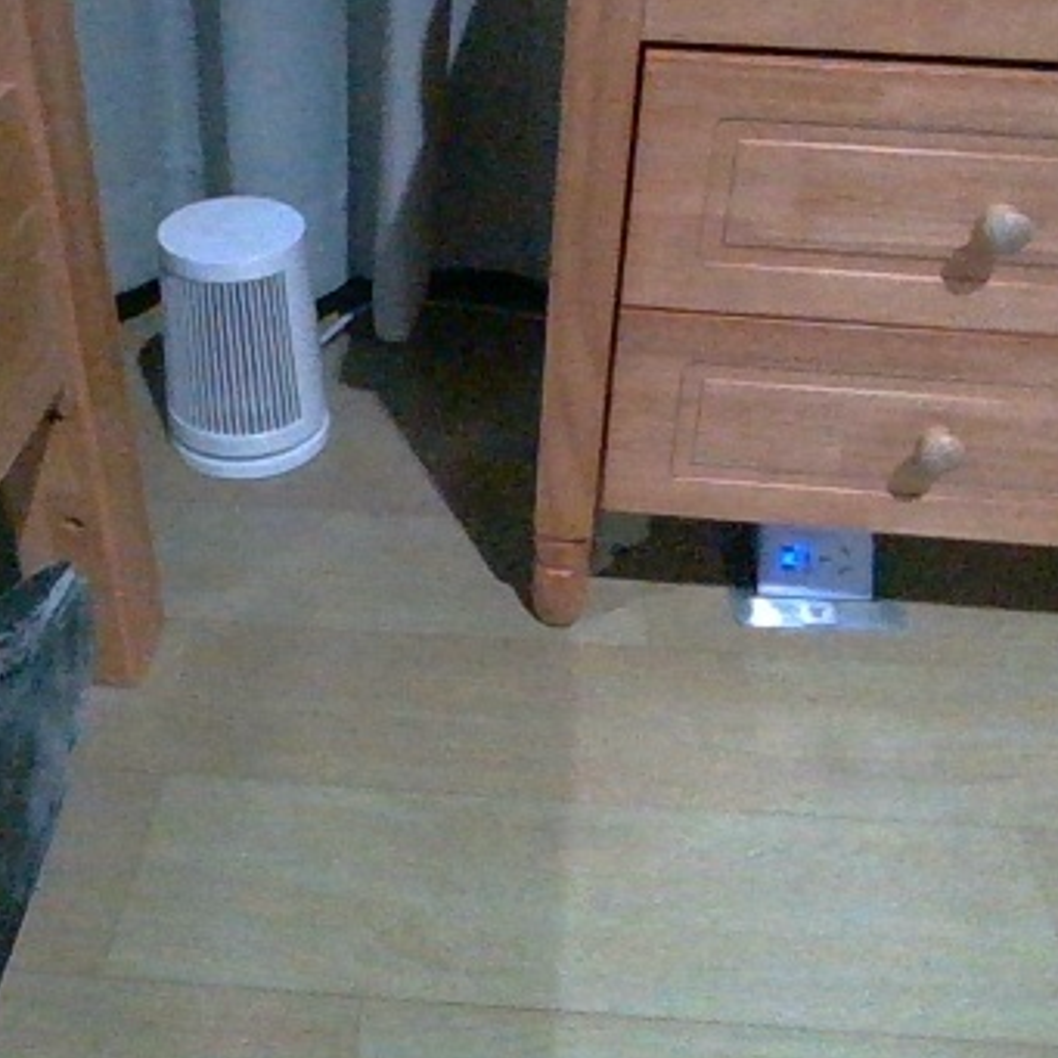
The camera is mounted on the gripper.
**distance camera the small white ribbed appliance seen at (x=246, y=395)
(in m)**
0.934 m.

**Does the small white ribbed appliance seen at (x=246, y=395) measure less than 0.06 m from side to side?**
No.

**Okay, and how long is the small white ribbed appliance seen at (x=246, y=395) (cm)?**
21.6 cm.

